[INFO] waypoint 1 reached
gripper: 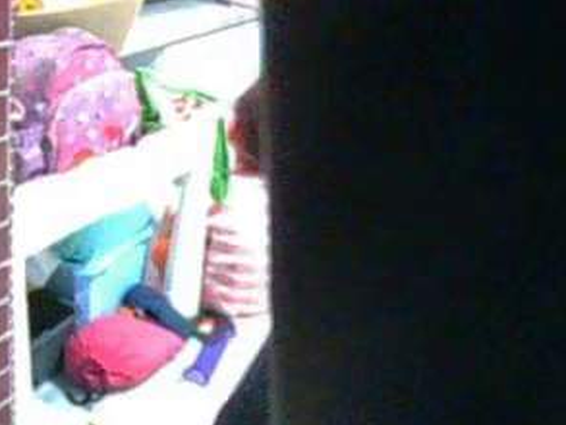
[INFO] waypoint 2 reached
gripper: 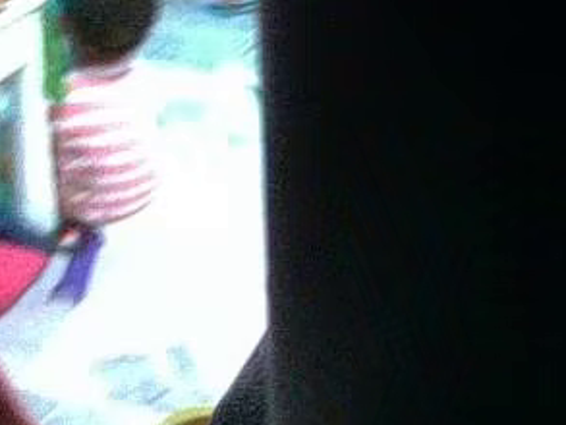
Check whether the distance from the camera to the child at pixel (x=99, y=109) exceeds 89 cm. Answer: yes
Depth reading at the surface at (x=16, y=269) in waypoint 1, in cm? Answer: 94.2 cm
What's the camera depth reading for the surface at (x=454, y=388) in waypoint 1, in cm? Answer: 6.6 cm
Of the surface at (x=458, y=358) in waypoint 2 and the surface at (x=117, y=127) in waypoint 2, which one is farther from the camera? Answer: the surface at (x=117, y=127) in waypoint 2
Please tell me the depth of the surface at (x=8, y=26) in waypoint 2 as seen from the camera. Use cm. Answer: 108.3 cm
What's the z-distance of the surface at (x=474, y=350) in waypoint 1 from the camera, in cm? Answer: 6.4 cm
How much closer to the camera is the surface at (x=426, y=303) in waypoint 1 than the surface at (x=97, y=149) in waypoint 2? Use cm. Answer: 119.7 cm
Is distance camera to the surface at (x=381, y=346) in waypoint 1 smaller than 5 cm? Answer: no
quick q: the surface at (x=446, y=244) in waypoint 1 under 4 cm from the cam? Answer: no
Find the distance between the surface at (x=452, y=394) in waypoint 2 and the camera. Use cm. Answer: 6.4 cm
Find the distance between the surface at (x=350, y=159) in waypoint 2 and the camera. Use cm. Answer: 6.2 cm
